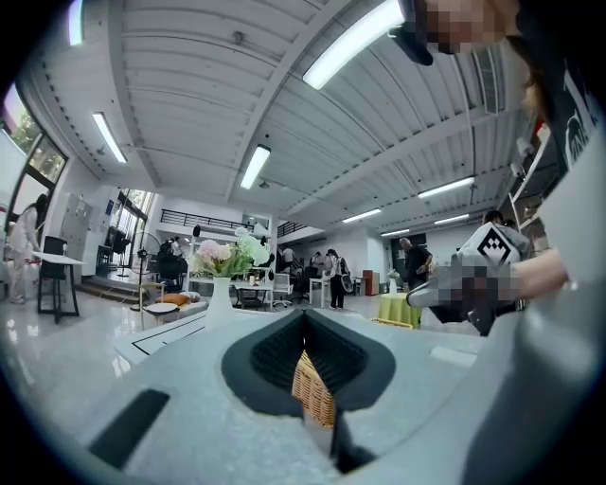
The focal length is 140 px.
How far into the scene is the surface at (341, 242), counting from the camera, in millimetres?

5492 millimetres

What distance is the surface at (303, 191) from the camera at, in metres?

3.460 metres

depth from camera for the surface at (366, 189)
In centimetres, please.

322.8 centimetres

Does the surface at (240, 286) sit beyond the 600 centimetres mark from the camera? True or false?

False

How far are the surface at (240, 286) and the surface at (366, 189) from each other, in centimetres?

350.1 centimetres

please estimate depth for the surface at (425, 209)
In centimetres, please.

380.0 centimetres

